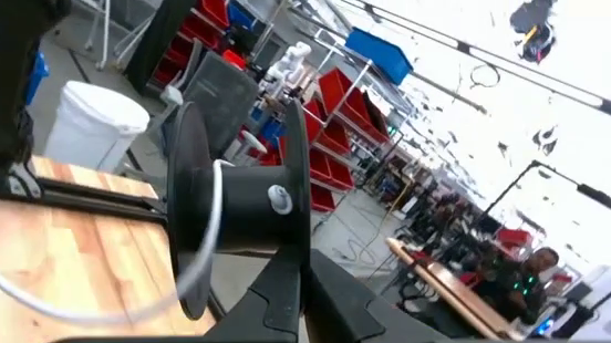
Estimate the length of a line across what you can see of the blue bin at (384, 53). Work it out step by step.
Actual size ≈ 62.2 cm
Opposite edges: (352, 31), (407, 74)
Size in pixels = sqrt((407 - 352)^2 + (74 - 31)^2) = 70 px
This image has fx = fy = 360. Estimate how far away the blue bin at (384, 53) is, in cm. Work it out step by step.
Depth = focal length * actual size / size in pixels = 360 * 62.2 / 70 = 319.9 cm
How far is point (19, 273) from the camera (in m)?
0.532
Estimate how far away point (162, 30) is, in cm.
409.1
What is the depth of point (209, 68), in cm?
242.0
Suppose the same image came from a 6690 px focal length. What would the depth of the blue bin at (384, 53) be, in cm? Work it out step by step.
Depth = focal length * actual size / size in pixels = 6690 * 62.2 / 70 = 5944.5 cm
